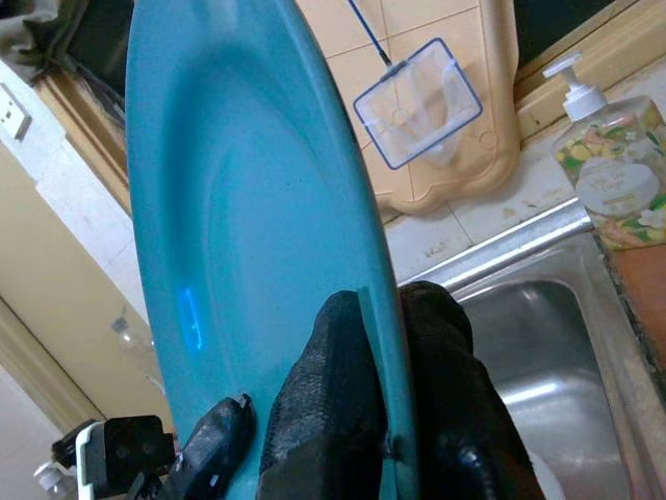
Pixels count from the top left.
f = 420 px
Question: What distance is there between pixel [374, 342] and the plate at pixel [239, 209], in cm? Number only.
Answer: 10.7

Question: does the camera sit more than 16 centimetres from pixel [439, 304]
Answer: no

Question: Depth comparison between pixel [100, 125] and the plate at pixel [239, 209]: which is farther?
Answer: pixel [100, 125]

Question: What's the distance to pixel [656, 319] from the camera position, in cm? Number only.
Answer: 30.2

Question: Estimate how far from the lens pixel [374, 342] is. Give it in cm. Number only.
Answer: 6.7

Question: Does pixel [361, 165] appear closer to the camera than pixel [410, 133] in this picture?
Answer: yes

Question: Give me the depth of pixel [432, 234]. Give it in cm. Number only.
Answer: 58.8

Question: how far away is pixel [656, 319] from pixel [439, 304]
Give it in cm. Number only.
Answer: 30.5

